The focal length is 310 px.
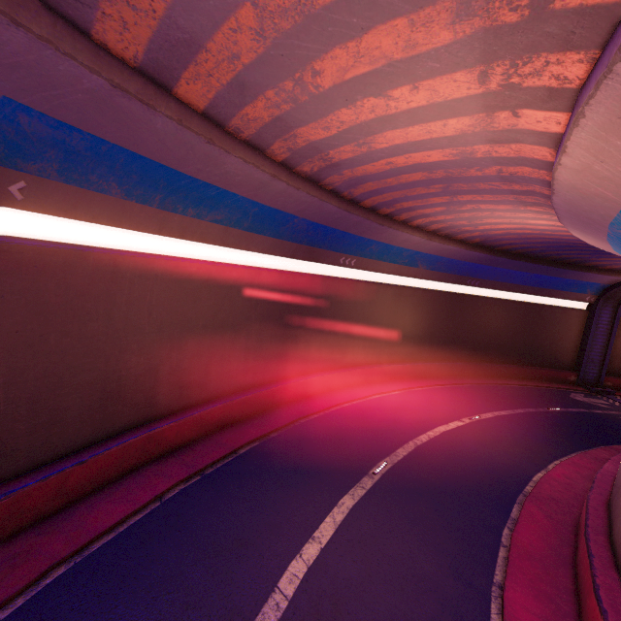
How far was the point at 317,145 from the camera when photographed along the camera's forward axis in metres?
9.91

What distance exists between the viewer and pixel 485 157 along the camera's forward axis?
9.21 meters

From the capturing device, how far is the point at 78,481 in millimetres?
9391

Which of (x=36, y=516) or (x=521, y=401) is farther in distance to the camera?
(x=521, y=401)

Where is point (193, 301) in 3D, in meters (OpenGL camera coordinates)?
(-4.79, 0.38, -12.71)

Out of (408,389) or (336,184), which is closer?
(336,184)

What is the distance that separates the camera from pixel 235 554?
8.59 m

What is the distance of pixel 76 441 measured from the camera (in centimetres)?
970

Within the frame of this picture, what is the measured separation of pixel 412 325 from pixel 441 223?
975 cm

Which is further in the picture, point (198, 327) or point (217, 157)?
point (198, 327)

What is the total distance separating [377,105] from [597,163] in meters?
4.69

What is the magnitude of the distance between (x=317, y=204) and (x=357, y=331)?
37.5ft

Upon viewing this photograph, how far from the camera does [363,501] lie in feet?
37.1

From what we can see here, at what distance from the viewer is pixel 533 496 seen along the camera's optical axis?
12.7 m

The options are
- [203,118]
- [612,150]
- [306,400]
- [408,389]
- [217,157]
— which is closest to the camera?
[612,150]

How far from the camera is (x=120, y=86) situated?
20.2 feet

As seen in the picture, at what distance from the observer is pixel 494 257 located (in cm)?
2483

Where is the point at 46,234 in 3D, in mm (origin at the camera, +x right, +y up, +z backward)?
(-7145, 2058, -8391)

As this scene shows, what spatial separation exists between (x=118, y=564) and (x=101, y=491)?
9.30 feet

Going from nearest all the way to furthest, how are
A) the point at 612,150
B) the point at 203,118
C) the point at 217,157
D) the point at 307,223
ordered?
the point at 612,150, the point at 203,118, the point at 217,157, the point at 307,223

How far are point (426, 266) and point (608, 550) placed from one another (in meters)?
18.9

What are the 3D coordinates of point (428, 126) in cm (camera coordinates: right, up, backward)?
(305, 476, -804)

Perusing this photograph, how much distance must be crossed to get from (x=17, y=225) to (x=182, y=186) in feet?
14.3
